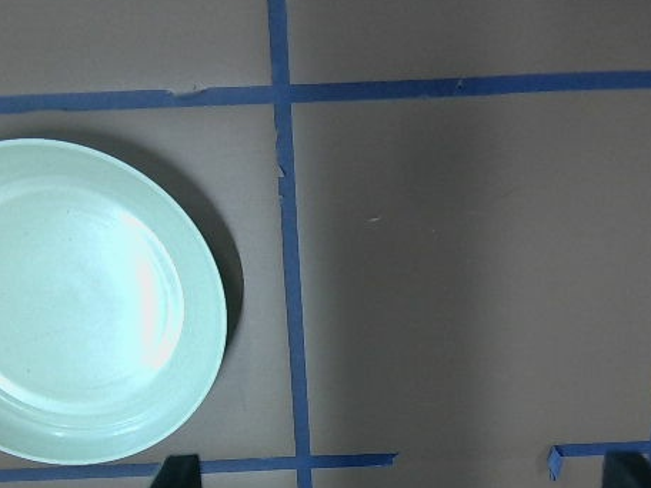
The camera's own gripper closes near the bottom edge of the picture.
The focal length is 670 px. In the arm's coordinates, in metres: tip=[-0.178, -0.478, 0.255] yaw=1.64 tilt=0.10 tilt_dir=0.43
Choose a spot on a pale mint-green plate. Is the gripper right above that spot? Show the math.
Pale mint-green plate: at (57, 313)
Spot straight below the gripper: (365, 246)
Gap right in the picture ~ -0.188 m
Gap up in the picture ~ -0.036 m
Picture right, in the arm's axes = (cos(yaw), sin(yaw)) = (cos(1.64), sin(1.64)) = (-0.069, 0.998)
Picture up, in the arm's axes = (-sin(yaw), cos(yaw)) = (-0.998, -0.069)
Move = gap right * picture right + gap up * picture up = -0.188 * (-0.069, 0.998) + (-0.036) * (-0.998, -0.069) = (0.049, -0.185) m
Goal = tip + move = (-0.178, -0.478) + (0.049, -0.185) = (-0.129, -0.663) m
Distance to move = sqrt(0.049**2 + (-0.185)**2) = 0.191 m
Lined up (within 0.02 m)? 0.191 >= 0.02, so no
